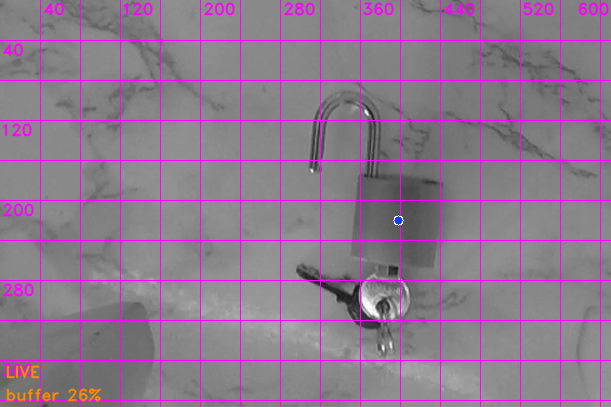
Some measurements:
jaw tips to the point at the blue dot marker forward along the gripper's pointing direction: 54 mm
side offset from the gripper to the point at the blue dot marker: 9 mm right
